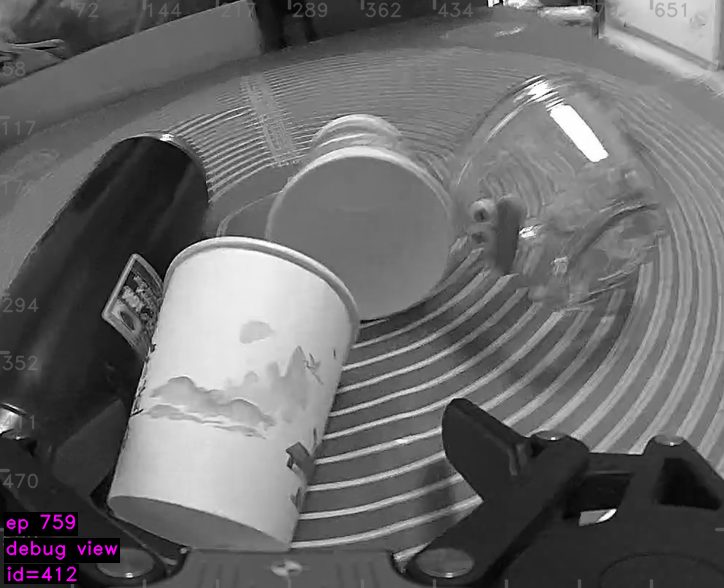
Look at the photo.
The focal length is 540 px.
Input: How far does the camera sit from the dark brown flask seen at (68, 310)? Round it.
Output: 16 centimetres
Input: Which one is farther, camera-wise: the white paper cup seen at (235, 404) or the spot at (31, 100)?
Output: the spot at (31, 100)
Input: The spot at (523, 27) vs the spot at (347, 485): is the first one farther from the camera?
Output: yes
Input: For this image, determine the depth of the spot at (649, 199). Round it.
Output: 17 centimetres
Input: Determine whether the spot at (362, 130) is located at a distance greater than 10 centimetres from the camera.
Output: yes
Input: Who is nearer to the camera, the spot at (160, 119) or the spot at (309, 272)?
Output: the spot at (309, 272)
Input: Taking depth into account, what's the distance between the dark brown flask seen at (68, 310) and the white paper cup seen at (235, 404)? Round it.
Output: 7 centimetres
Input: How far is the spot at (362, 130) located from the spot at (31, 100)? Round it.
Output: 49 centimetres
